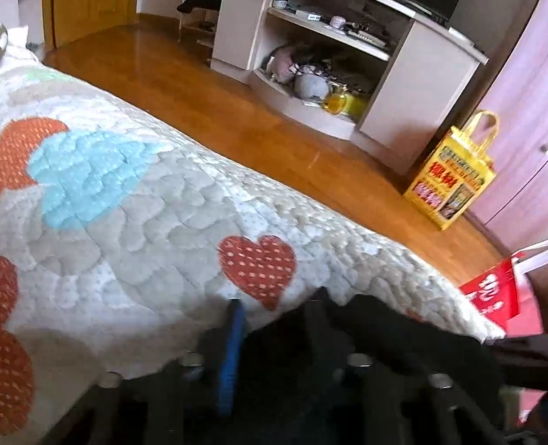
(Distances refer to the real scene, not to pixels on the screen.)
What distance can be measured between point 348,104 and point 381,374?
1.217 m

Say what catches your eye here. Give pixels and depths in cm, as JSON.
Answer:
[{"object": "heart-print quilt", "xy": [134, 221], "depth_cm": 13.2}]

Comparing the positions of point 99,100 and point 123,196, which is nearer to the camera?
point 123,196

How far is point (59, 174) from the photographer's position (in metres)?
0.130

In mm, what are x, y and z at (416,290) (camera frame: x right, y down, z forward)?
(97, 45, 165)

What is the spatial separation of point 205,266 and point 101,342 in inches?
2.43

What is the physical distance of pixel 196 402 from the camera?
0.194 feet

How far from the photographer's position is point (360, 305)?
0.129 metres

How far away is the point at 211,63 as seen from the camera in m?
1.342

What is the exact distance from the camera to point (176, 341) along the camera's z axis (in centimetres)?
10.3

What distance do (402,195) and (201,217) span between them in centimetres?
108.6

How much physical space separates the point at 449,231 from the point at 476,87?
0.628 m

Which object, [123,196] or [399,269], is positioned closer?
[123,196]

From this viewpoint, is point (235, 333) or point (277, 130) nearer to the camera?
point (235, 333)

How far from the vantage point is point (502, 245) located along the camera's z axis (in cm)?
102.4

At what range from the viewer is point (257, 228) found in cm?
15.6

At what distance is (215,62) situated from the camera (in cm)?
131.8

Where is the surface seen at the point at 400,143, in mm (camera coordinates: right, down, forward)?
(536, -342, 1048)
